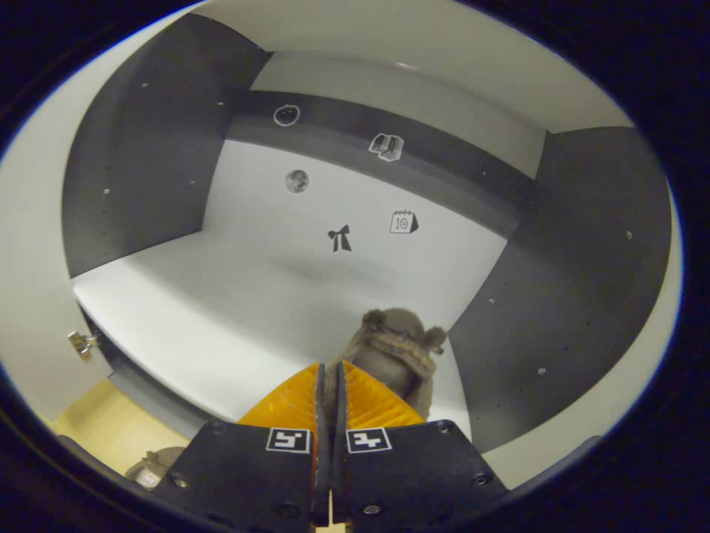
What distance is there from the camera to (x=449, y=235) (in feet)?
1.10

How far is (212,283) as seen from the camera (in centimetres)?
27.3

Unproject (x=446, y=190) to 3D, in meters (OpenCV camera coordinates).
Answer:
(0.135, -0.124, 0.311)

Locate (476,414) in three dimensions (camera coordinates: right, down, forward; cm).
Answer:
(14.5, 18.5, 18.9)

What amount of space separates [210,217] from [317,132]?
10.12 inches

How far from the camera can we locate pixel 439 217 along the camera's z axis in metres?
0.33

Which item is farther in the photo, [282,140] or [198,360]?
[282,140]

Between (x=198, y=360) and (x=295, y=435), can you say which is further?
(x=198, y=360)

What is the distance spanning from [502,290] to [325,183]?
1.015 ft

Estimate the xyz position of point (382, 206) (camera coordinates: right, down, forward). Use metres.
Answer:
(0.042, -0.100, 0.334)

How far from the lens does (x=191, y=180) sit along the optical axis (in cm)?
28.7

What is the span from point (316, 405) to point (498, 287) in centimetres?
30.6

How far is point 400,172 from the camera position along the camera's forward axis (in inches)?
12.26

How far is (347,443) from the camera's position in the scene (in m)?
0.06

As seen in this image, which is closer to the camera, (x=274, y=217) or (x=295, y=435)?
(x=295, y=435)

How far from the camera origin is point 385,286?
38.0 cm

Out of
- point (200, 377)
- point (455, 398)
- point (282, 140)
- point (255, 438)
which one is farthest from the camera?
point (282, 140)

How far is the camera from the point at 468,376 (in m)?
0.26

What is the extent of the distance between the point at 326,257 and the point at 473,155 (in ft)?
0.98

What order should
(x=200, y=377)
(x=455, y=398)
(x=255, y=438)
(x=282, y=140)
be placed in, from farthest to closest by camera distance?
(x=282, y=140), (x=455, y=398), (x=200, y=377), (x=255, y=438)

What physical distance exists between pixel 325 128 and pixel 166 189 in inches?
10.18

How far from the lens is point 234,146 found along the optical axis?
12.44 inches

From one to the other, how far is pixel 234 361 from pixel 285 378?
5.2 cm
